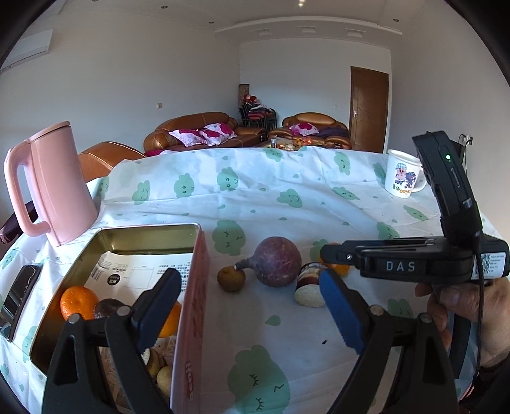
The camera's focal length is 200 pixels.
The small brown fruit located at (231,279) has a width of 27 millimeters.
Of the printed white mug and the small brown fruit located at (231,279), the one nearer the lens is the small brown fruit.
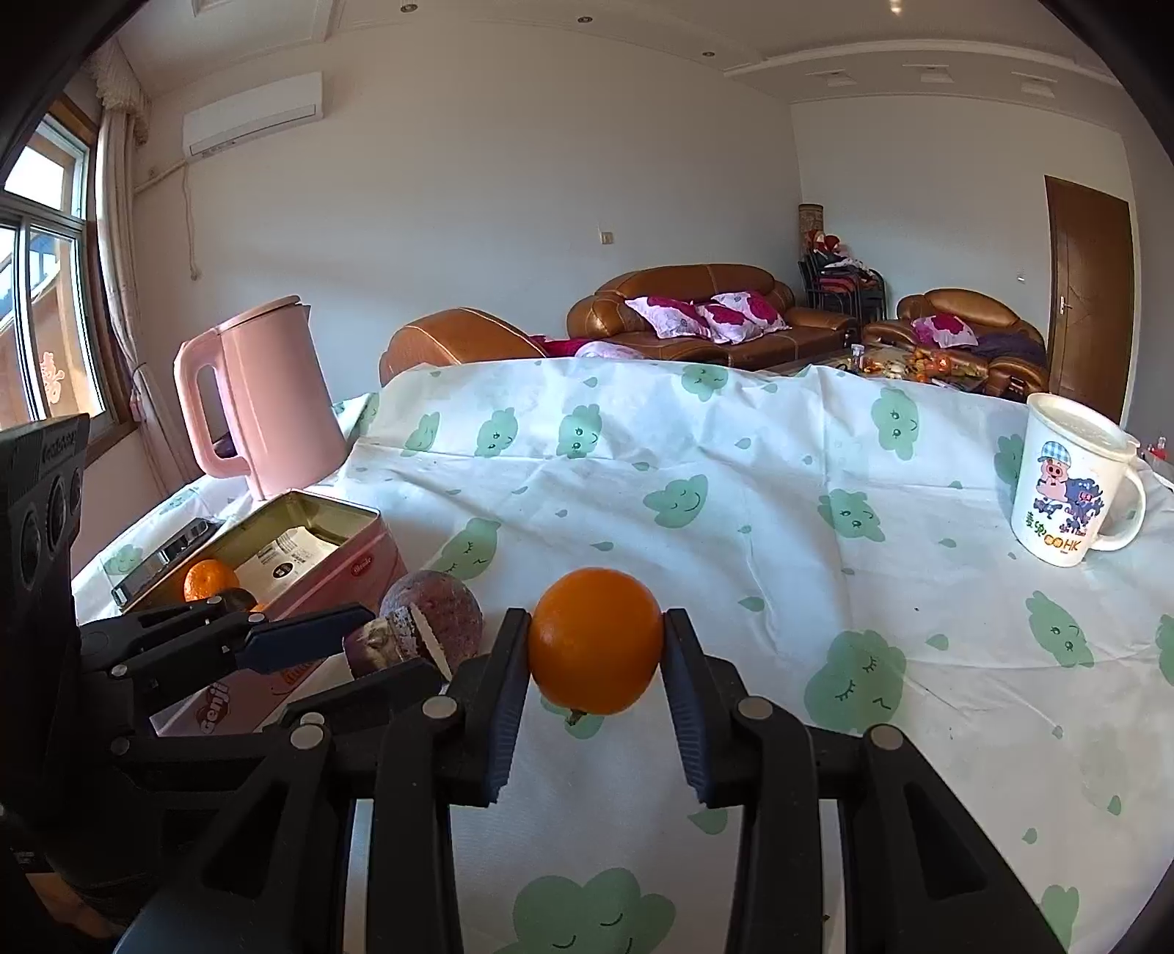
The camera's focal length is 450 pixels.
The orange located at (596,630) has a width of 33 millimeters.
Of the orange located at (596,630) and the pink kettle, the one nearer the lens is the orange.
